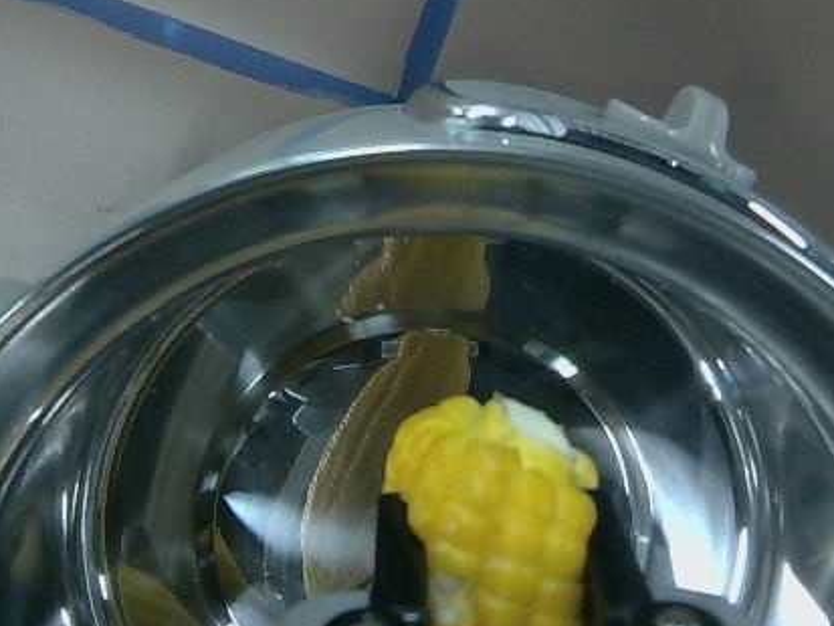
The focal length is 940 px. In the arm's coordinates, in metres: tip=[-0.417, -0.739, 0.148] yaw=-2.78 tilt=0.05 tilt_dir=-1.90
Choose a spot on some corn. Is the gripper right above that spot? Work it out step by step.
Corn: pixel (491, 483)
Going straight down, the gripper lands at: (492, 551)
Error right in the image ≈ 0.000 m
Error up in the image ≈ 0.014 m
Image right, in the arm's axes = (cos(yaw), sin(yaw)) = (cos(-2.78), sin(-2.78)) = (-0.935, -0.354)
Image up, in the arm's axes = (-sin(yaw), cos(yaw)) = (0.354, -0.935)
Move = error right × image right + error up × image up = 0.000 × (-0.935, -0.354) + 0.014 × (0.354, -0.935) = (0.005, -0.013) m
Goal = tip + move = (-0.417, -0.739) + (0.005, -0.013) = (-0.412, -0.752) m
Length of the move = √(0.005² + (-0.013)²) = 0.014 m
Lined up (within 0.02 m)? 0.014 < 0.02, so yes
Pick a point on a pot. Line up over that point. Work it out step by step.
Pot: pixel (112, 479)
Going straight down, the gripper lands at: (492, 551)
Error right in the image ≈ -0.091 m
Error up in the image ≈ -0.016 m (measured parallel to the ground, though from here the point appears above the landing spot)
Image right, in the arm's axes = (cos(yaw), sin(yaw)) = (cos(-2.78), sin(-2.78)) = (-0.935, -0.354)
Image up, in the arm's axes = (-sin(yaw), cos(yaw)) = (0.354, -0.935)
Move = error right × image right + error up × image up = -0.091 × (-0.935, -0.354) + (-0.016) × (0.354, -0.935) = (0.079, 0.047) m
Goal = tip + move = (-0.417, -0.739) + (0.079, 0.047) = (-0.338, -0.692) m
Length of the move = √(0.079² + 0.047²) = 0.092 m
Lined up before the move (within 0.02 m)? 0.092 ≥ 0.02, so no
